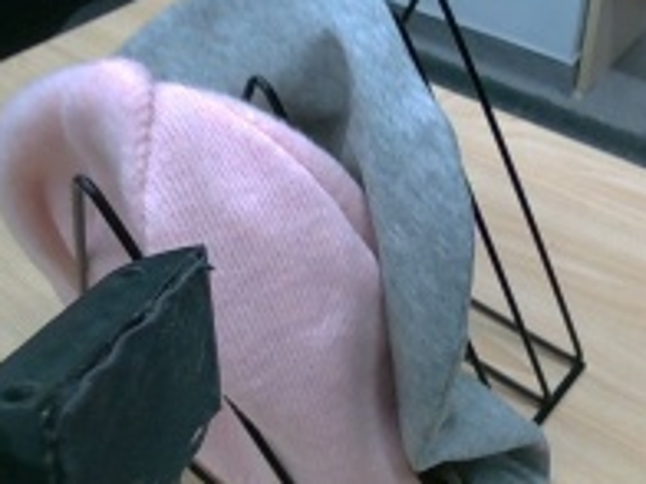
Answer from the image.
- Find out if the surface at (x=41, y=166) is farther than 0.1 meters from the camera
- Yes
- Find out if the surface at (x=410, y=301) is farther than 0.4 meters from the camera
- No
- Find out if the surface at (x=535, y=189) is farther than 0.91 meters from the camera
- No
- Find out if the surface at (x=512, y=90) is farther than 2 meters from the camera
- No
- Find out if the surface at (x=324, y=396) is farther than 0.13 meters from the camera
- Yes
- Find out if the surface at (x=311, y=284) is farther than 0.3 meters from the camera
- No
